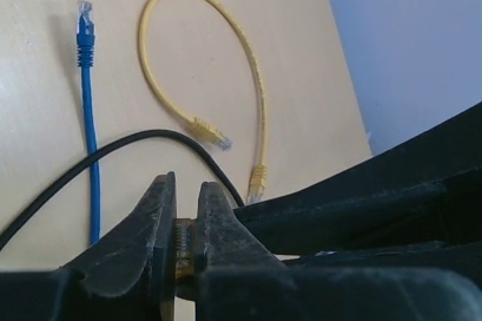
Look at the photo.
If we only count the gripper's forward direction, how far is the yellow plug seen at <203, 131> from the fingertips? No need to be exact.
Approx. 7 in.

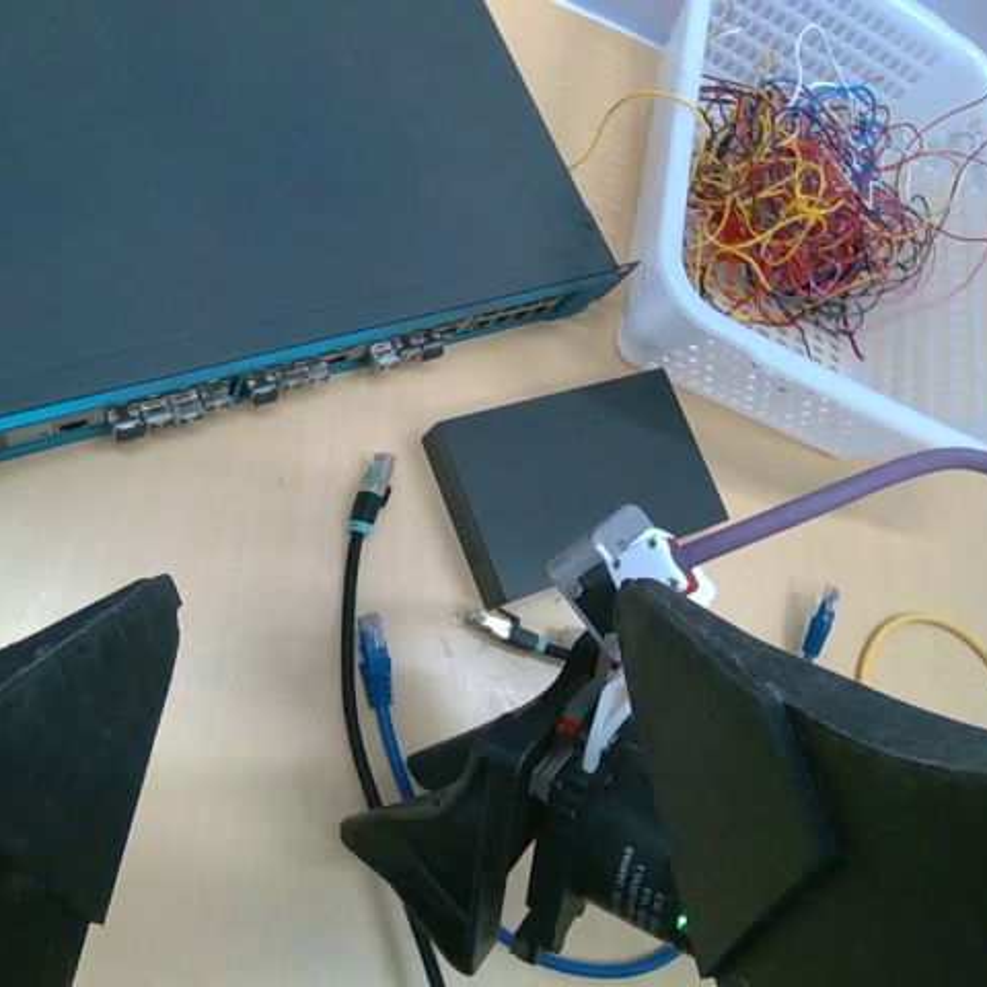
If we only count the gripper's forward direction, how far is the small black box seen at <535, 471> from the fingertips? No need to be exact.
Approx. 8 in.

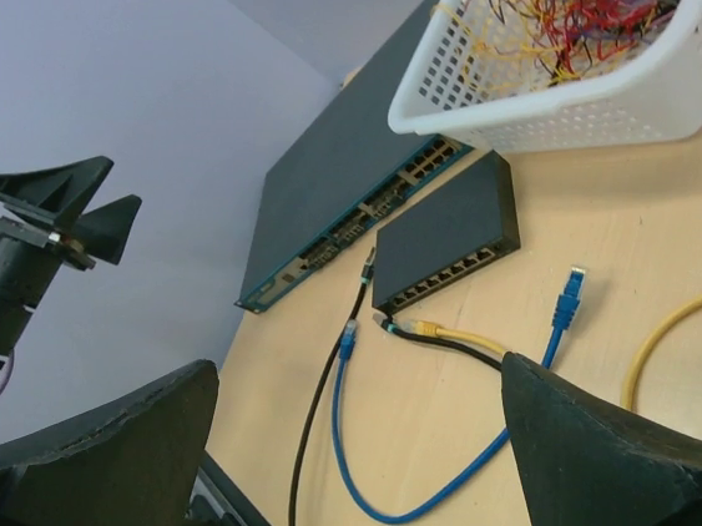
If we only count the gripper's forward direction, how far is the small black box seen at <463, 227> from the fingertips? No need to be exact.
Approx. 9 in.

